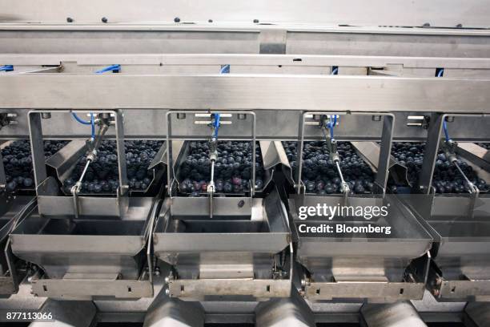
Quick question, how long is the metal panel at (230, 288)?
I'd guess 173mm.
